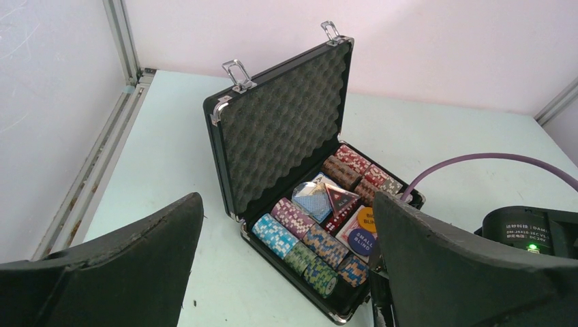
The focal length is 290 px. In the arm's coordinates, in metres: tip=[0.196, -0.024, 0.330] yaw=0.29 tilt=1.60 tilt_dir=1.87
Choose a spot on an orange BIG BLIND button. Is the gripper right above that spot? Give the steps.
Orange BIG BLIND button: at (366, 221)
Going straight down, the gripper lands: below the picture
Offset right in the picture ≈ 0.184 m
Offset up in the picture ≈ 0.175 m
Picture right, in the arm's axes = (cos(yaw), sin(yaw)) = (cos(0.29), sin(0.29)) = (0.958, 0.286)
Picture up, in the arm's axes = (-sin(yaw), cos(yaw)) = (-0.286, 0.958)
Move = offset right · picture right + offset up · picture up = 0.184 · (0.958, 0.286) + 0.175 · (-0.286, 0.958) = (0.126, 0.220) m
New position = tip + move = (0.196, -0.024) + (0.126, 0.220) = (0.322, 0.196) m
Distance to move = √(0.126² + 0.220²) = 0.254 m
Lined up (within 0.02 m)? 0.254 ≥ 0.02, so no
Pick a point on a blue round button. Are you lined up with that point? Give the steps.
Blue round button: at (360, 240)
Going straight down, the gripper lands: below the picture
Offset right in the picture ≈ 0.167 m
Offset up in the picture ≈ 0.137 m
Picture right, in the arm's axes = (cos(yaw), sin(yaw)) = (cos(0.29), sin(0.29)) = (0.958, 0.286)
Picture up, in the arm's axes = (-sin(yaw), cos(yaw)) = (-0.286, 0.958)
Move = offset right · picture right + offset up · picture up = 0.167 · (0.958, 0.286) + 0.137 · (-0.286, 0.958) = (0.121, 0.179) m
New position = tip + move = (0.196, -0.024) + (0.121, 0.179) = (0.317, 0.155) m
Distance to move = √(0.121² + 0.179²) = 0.216 m
Lined up (within 0.02 m)? 0.216 ≥ 0.02, so no
